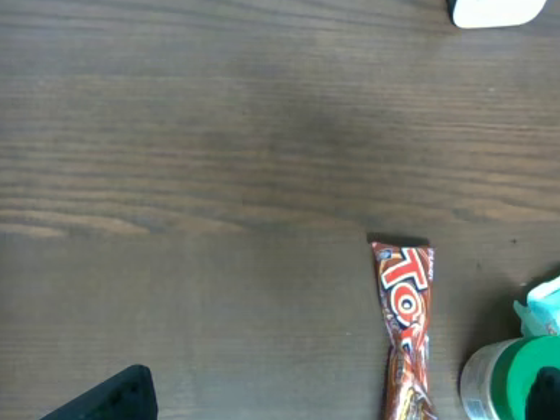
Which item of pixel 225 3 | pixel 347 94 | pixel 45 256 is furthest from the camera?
pixel 225 3

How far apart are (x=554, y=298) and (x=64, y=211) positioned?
37.5cm

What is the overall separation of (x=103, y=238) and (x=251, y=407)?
167mm

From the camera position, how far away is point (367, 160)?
0.39m

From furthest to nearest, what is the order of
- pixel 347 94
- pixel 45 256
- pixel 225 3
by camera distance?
pixel 225 3, pixel 347 94, pixel 45 256

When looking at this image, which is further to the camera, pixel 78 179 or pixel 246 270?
pixel 78 179

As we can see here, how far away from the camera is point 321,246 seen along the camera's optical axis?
1.189 feet

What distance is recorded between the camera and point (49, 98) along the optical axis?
414 mm

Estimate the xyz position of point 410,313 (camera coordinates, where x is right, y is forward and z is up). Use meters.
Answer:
(0.091, 0.316, -0.073)

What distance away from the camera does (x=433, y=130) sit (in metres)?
0.40

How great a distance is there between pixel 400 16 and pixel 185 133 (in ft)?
0.75

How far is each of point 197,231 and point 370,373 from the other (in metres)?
0.17

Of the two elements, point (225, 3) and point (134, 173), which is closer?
point (134, 173)

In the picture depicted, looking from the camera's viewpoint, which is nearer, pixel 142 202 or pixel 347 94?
pixel 142 202

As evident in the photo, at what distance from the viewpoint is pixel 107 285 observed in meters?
0.36

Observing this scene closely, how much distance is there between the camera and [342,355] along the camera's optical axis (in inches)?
13.11

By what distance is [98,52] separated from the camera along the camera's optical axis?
1.409 feet

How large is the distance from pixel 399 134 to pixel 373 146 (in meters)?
0.03

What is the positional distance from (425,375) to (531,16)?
1.135 ft

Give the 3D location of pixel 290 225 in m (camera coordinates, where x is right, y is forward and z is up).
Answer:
(0.009, 0.369, -0.013)

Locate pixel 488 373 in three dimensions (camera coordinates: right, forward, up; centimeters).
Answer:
(12.7, 26.9, -10.0)

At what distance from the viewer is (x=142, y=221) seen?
0.37 metres

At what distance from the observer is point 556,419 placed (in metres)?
0.08
